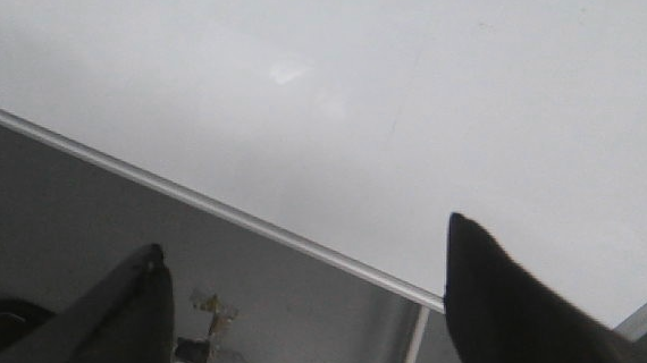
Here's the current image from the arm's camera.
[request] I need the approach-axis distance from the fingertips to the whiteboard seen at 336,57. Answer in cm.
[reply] ~27.9cm
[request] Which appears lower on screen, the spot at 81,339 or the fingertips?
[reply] the spot at 81,339
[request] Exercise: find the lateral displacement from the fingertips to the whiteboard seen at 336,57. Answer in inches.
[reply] right 0.7in
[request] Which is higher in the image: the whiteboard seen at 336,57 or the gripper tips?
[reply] the whiteboard seen at 336,57
